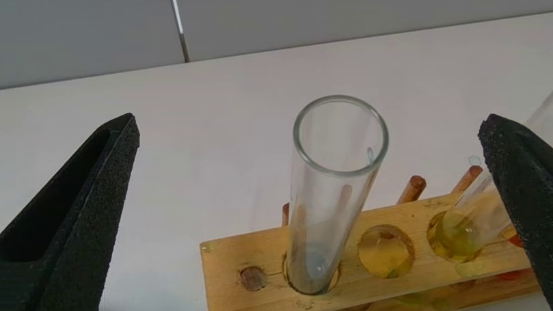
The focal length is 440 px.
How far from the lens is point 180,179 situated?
296 millimetres

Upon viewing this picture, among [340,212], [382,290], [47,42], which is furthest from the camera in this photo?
[47,42]

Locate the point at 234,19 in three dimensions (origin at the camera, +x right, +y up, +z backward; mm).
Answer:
(-31, 101, -322)

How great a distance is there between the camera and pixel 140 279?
10.23 inches

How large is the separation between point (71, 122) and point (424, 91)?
265 millimetres

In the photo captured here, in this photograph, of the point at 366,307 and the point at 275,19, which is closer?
the point at 366,307

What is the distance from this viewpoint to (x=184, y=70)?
34.7 cm

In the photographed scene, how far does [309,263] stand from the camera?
141mm

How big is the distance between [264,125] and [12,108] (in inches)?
7.50

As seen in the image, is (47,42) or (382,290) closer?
(382,290)

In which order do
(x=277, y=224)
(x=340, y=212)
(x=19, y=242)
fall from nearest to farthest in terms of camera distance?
(x=19, y=242)
(x=340, y=212)
(x=277, y=224)

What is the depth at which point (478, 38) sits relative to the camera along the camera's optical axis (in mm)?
367

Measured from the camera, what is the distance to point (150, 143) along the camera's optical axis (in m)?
0.310

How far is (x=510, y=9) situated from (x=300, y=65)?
0.189 meters

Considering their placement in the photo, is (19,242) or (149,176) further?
(149,176)

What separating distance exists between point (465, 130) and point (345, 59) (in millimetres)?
107

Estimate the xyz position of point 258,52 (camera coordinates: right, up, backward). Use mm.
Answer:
(-15, 84, -356)

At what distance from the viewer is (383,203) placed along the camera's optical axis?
287 mm

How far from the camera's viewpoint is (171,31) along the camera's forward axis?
0.320 meters

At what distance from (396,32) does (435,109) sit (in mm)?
83

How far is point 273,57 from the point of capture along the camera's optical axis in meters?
0.355

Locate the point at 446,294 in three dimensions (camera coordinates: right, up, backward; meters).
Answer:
(0.094, -0.077, -0.245)

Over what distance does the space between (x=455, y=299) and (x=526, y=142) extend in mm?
162
